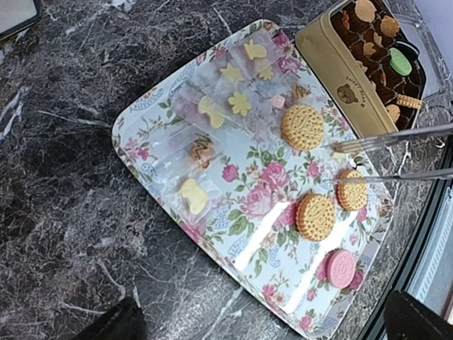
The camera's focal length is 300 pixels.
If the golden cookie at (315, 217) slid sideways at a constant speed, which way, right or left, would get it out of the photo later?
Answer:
Left.
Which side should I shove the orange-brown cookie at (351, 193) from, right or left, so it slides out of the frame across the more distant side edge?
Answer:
Right.
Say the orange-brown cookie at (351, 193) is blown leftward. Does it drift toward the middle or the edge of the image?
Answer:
The middle.
